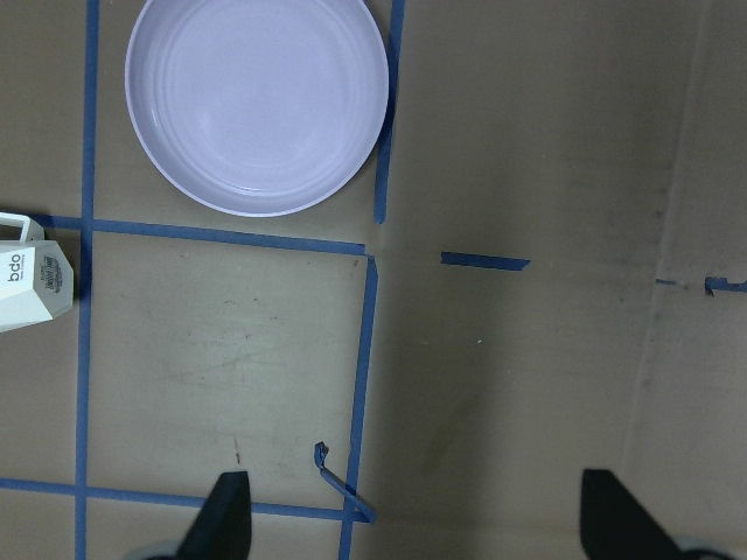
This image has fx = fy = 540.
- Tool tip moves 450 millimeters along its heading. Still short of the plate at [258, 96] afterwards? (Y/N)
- N
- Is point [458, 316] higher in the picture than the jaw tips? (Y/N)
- Y
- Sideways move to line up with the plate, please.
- left by 107 millimeters
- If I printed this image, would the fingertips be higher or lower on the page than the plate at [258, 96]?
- lower
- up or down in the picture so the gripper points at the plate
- up
